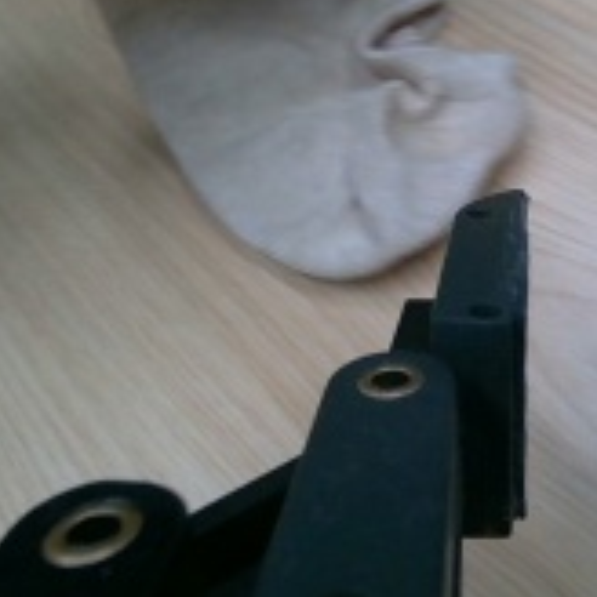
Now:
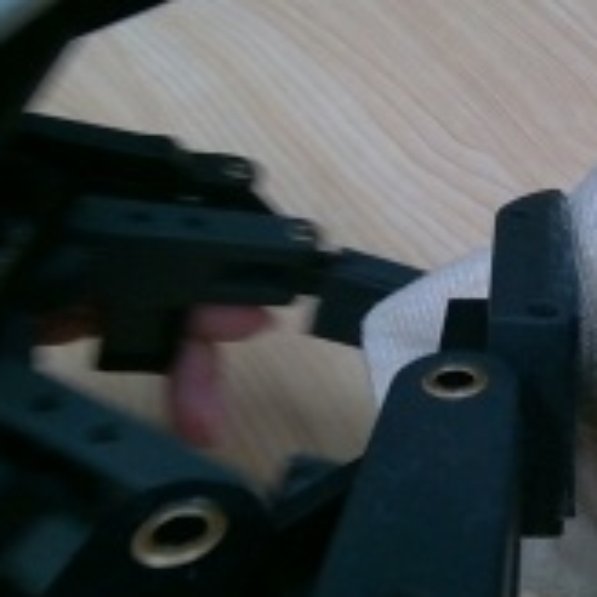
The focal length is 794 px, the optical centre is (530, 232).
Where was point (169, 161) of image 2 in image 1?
moved
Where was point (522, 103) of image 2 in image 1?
out of view
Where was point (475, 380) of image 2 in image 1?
on the gripper
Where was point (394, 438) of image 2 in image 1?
on the gripper
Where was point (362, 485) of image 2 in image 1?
on the gripper
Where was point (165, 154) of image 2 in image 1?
moved
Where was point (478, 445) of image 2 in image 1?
on the gripper
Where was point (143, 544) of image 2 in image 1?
on the gripper
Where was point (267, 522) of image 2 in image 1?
on the gripper
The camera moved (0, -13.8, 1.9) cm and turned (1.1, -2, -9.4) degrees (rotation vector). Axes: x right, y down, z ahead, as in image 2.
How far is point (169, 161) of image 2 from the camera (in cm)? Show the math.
In image 1: it moved, so can't triangulate
Depth by eye ≈ 16.9 cm
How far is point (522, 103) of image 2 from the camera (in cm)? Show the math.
In image 1: out of view, so can't triangulate
Depth by eye ≈ 31.5 cm
